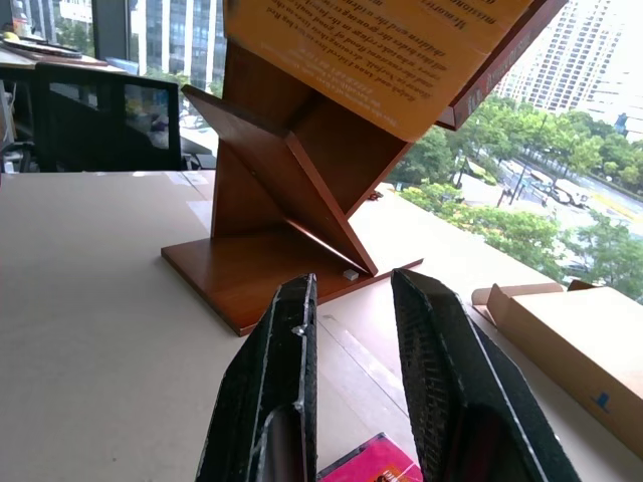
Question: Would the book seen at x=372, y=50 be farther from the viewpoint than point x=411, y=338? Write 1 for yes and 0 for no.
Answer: 1

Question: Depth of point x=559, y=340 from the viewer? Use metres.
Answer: 0.356 m

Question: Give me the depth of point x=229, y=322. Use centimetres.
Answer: 35.2 cm

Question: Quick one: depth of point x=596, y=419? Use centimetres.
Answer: 32.6 cm

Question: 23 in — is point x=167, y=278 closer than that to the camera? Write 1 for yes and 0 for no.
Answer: 1

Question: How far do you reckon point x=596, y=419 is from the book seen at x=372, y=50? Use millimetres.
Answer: 343 mm

